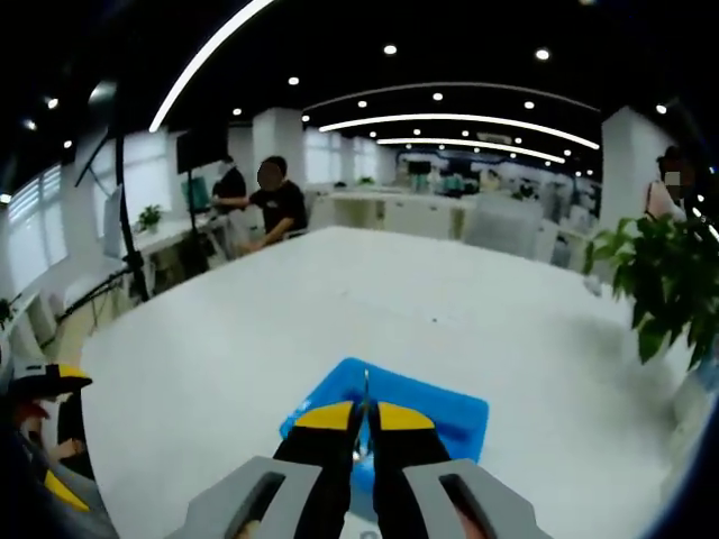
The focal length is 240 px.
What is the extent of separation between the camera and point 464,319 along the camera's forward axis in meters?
0.43

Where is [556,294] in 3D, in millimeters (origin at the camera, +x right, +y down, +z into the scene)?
(543, 28, 504)

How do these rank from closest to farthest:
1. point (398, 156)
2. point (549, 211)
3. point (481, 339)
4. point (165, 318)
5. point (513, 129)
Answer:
point (481, 339) → point (165, 318) → point (549, 211) → point (513, 129) → point (398, 156)

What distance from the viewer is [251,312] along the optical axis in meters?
0.46

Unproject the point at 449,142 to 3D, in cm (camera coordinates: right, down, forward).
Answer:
(191.7, -315.2, 430.8)

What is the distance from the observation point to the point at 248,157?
361.4 centimetres

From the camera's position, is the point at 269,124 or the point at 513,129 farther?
the point at 513,129

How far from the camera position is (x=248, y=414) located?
9.44 inches

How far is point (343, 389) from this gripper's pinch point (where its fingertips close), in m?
0.15

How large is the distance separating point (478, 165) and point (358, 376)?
17.575 feet

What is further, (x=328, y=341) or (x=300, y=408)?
(x=328, y=341)

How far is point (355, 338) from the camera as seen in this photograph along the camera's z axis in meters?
0.39

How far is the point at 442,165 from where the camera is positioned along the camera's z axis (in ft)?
15.08

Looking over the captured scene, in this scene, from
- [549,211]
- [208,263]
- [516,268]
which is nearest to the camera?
[516,268]

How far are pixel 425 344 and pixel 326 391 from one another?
19.6 cm

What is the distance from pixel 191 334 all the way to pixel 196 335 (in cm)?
1.5

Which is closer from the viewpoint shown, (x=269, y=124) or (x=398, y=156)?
(x=269, y=124)

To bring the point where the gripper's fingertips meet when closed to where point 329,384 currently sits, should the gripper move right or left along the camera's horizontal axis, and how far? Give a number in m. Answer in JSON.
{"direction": "left", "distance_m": 0.040}

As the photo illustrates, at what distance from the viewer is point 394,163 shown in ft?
16.62

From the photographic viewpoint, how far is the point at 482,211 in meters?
1.25

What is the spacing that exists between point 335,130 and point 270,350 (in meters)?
5.66

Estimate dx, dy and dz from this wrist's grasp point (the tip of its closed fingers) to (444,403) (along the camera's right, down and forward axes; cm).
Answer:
(8.2, 6.4, 9.3)

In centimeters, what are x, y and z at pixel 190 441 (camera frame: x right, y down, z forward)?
(-20.9, 19.0, 18.3)

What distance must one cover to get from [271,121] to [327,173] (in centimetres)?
225.6

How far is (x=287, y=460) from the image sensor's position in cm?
5.4

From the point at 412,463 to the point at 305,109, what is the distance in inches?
175.40

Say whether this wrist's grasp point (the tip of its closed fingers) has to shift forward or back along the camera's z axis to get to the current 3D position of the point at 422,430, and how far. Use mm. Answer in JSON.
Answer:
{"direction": "back", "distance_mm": 48}
